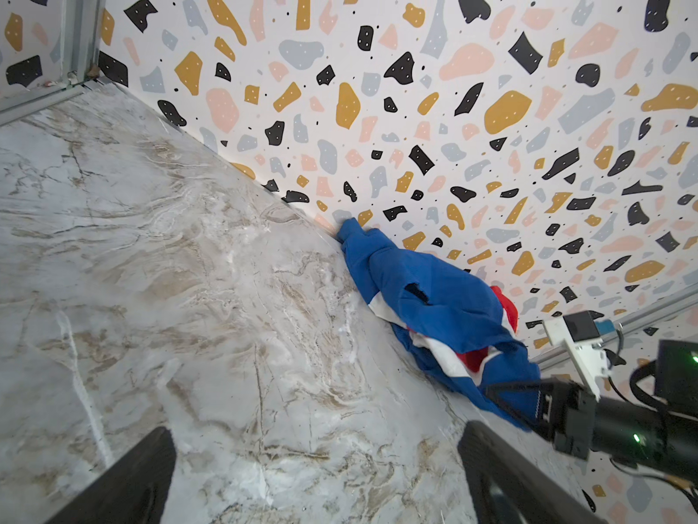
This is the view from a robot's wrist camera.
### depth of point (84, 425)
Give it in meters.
It's about 0.189 m away.

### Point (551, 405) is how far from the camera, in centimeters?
That's 36.2 cm.

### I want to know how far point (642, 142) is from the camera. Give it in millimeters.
Estimated at 552 mm.

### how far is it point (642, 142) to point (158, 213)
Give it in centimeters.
Just about 75.5 cm.

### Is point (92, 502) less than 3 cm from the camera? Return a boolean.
false

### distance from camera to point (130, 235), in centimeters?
Its depth is about 29.8 cm.

